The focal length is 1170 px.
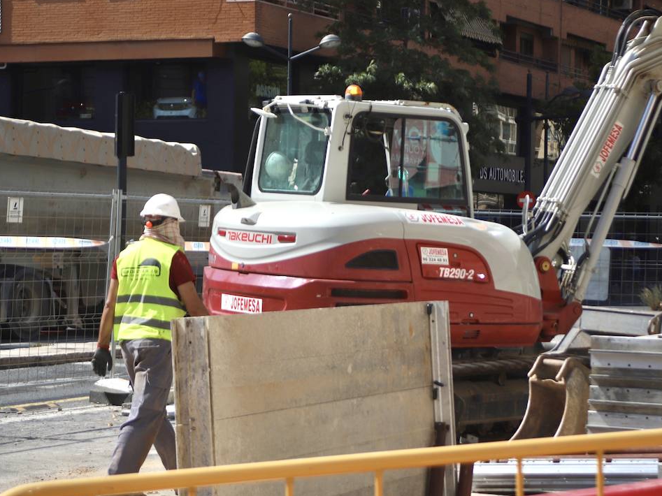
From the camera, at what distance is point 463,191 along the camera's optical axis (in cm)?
1002

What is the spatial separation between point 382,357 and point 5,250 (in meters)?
12.0

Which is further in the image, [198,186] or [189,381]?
[198,186]

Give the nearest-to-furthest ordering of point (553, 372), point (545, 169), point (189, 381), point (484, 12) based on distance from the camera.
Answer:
point (189, 381) < point (553, 372) < point (484, 12) < point (545, 169)

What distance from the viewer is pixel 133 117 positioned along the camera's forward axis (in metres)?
12.6

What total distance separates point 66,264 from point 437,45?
725 inches

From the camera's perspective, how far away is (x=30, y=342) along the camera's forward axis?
44.3 feet

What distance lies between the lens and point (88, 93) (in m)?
35.0

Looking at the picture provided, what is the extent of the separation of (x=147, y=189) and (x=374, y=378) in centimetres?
1604

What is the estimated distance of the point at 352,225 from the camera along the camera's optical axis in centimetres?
895

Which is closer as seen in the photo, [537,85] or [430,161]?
[430,161]

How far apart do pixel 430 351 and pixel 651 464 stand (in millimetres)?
1382

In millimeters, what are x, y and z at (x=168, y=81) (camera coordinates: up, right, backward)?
(4849, -4736, -34302)

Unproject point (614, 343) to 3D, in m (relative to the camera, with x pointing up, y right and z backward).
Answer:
(-0.63, 1.85, -7.65)

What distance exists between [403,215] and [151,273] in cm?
245

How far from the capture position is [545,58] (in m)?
46.9

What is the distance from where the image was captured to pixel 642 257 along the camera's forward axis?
17073 millimetres

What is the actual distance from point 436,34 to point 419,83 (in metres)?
2.39

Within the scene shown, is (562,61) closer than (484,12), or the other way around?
(484,12)

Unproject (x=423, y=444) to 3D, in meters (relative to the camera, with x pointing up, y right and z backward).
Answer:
(-1.04, 0.49, -6.20)

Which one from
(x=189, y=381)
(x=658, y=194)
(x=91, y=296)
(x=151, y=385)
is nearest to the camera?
(x=189, y=381)

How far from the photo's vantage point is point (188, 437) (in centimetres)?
492

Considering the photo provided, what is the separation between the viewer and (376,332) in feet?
19.4
